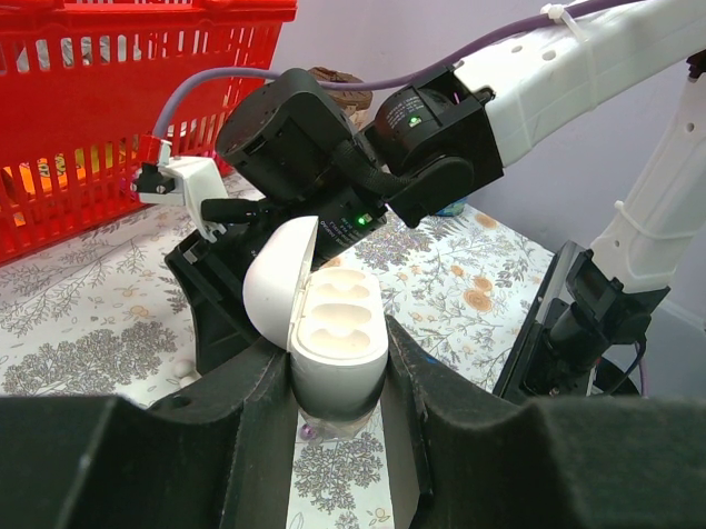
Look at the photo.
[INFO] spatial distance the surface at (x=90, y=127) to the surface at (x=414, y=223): 312 mm
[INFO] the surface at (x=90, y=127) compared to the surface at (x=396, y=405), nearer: The surface at (x=396, y=405)
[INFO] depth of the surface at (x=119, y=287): 427 mm
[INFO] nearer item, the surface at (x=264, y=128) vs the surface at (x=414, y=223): The surface at (x=264, y=128)
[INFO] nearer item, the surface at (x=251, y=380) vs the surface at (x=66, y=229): The surface at (x=251, y=380)
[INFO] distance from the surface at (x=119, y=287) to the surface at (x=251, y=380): 402 mm
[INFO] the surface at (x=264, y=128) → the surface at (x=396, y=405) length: 189 mm
